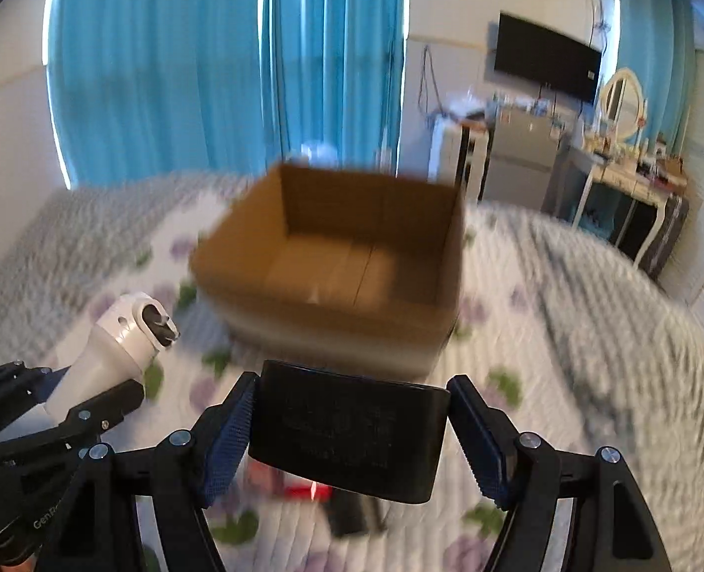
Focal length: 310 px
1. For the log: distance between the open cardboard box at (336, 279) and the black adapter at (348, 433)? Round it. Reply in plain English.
They're about 11 in apart.
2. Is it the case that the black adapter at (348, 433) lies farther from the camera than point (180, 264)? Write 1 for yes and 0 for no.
0
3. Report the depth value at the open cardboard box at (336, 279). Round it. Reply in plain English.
14 in from the camera.
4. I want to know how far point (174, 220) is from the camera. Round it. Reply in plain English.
Depth: 17 in.
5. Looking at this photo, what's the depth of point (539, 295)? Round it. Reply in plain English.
14 in from the camera.
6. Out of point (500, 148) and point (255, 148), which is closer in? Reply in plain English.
Looks like point (500, 148).
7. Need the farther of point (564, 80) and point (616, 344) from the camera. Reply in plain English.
My answer is point (564, 80).
